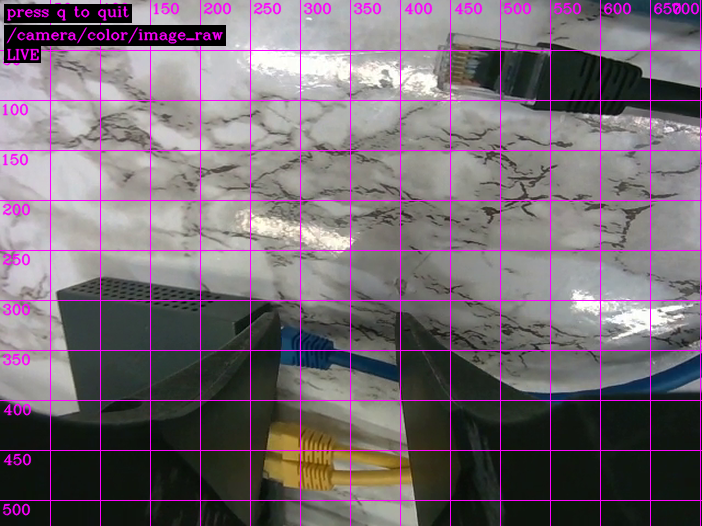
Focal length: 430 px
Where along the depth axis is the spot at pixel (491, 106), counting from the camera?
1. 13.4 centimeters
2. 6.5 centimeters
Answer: 1
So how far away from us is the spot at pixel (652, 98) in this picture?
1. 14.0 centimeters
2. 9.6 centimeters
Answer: 2
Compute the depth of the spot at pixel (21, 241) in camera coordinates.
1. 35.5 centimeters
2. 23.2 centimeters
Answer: 2
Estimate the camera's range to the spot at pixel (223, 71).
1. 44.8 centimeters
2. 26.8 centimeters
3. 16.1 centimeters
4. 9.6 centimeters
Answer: 3
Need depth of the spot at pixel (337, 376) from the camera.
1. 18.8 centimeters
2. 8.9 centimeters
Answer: 1
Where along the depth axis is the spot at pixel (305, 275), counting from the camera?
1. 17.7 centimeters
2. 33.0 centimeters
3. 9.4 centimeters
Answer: 1
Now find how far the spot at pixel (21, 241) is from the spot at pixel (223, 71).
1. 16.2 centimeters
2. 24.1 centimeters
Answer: 1
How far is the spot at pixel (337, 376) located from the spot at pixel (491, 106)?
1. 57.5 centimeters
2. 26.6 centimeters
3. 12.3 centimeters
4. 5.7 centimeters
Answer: 3
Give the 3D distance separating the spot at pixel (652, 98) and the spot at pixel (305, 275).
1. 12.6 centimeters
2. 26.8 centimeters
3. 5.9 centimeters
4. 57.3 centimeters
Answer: 1
